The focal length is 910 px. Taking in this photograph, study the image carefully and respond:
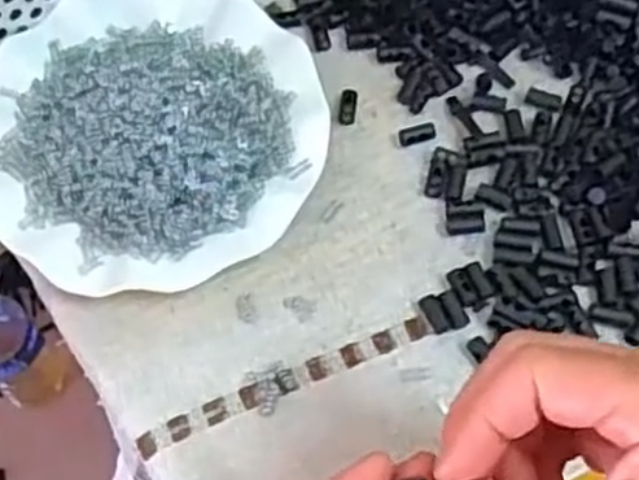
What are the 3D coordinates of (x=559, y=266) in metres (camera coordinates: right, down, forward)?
(0.115, 0.013, 0.456)

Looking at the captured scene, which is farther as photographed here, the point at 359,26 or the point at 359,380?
the point at 359,26

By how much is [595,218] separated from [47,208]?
272 mm

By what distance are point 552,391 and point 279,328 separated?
0.183 m

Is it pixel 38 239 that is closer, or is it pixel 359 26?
pixel 38 239

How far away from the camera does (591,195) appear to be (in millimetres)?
469

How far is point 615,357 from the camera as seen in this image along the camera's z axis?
280mm

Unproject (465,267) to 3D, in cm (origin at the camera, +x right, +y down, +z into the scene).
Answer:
(7.0, 1.4, 45.4)

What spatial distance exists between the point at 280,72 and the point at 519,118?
12.8 cm

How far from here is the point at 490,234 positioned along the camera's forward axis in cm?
46.3

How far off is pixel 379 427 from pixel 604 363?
0.528 ft

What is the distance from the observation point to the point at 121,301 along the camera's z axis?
0.439 meters

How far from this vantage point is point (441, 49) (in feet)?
1.660

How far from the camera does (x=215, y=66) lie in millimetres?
468

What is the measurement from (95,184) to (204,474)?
0.149m

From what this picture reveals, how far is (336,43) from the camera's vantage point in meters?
0.515

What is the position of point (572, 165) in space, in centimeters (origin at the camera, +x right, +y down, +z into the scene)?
(12.7, -3.8, 47.8)

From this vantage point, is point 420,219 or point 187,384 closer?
point 187,384

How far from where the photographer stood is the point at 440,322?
1.452 feet

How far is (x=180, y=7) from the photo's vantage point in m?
0.501

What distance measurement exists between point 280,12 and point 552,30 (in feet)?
0.491
